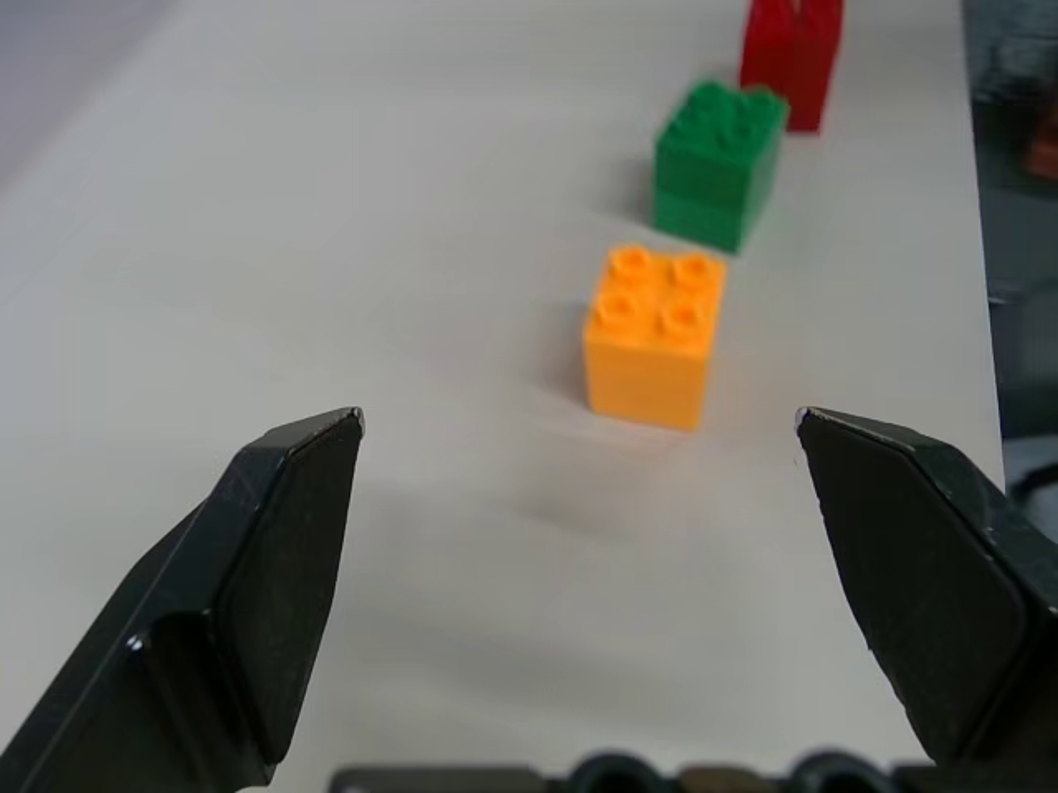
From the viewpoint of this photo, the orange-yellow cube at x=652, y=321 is 15 cm away.
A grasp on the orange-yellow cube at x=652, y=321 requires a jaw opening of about 3 cm.
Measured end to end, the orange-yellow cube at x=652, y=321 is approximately 4 cm.
